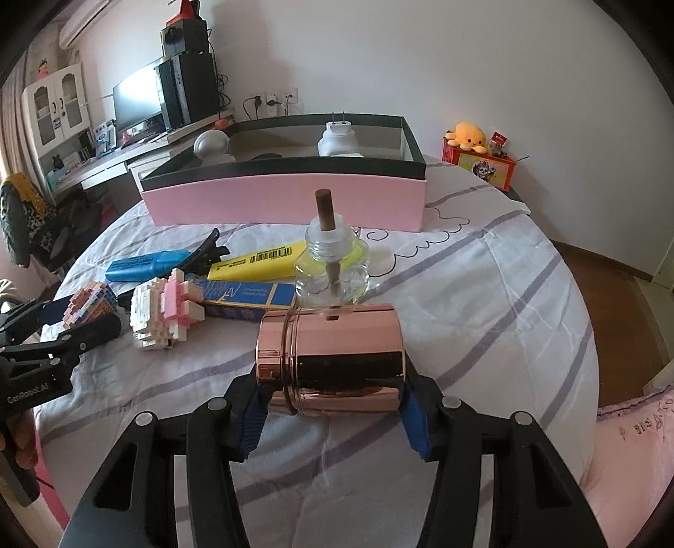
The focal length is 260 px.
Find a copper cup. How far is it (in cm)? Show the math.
Pixel: (321, 360)
Endpoints: (256, 363), (405, 357)
Apparent span = sqrt((405 - 256)**2 + (363 - 357)**2) = 149 px
Actual span ~ 5.4 cm
Distance = focal length * actual span / apparent span = 260 * 5.4 / 149 = 9.4 cm
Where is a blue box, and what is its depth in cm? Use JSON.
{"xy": [247, 301], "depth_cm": 14.2}
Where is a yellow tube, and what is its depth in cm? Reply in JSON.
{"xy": [274, 263], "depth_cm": 16.3}
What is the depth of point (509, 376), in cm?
10.7
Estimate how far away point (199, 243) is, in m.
0.20
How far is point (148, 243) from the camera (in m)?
0.21
